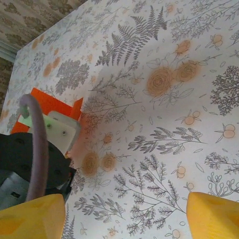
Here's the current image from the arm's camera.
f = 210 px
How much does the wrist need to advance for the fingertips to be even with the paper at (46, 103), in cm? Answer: Roughly 26.9 cm
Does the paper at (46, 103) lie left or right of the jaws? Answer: Left
